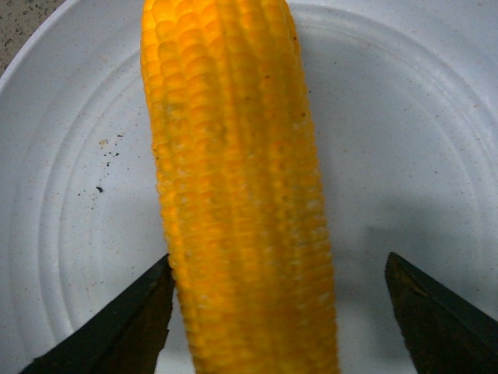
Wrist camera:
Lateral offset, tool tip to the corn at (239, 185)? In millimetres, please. left: 10
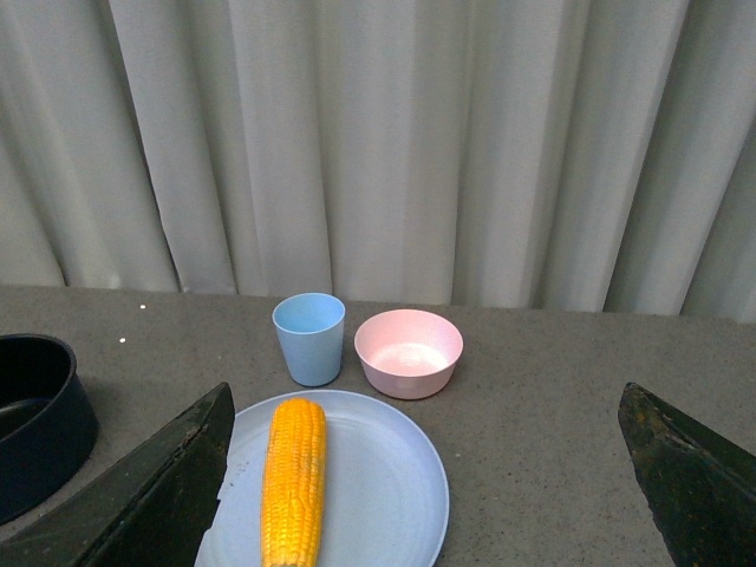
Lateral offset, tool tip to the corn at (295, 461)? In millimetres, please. left: 75
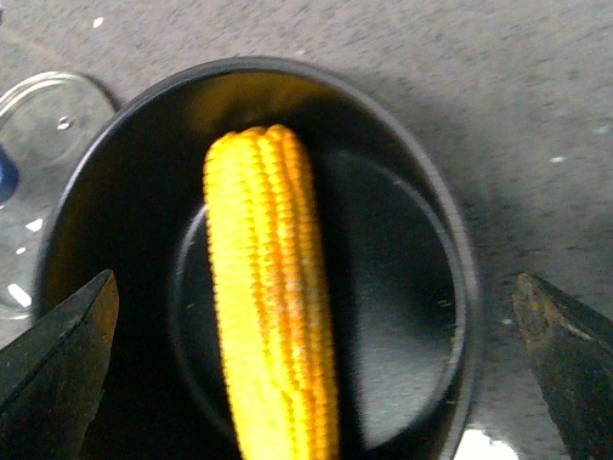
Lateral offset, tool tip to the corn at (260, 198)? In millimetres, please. left: 10
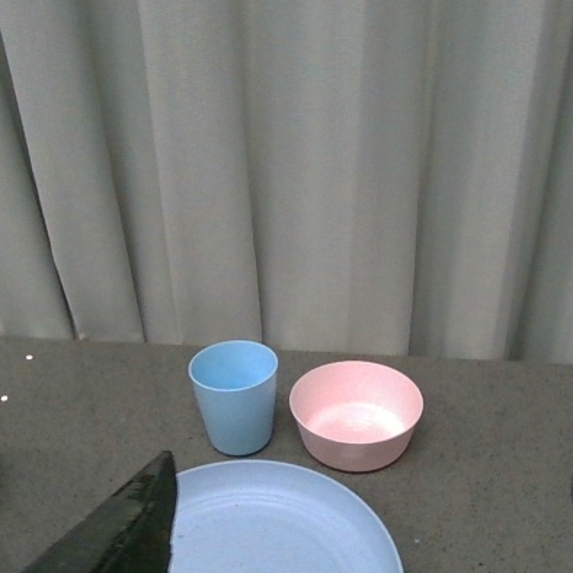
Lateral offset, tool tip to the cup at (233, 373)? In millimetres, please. left: 87
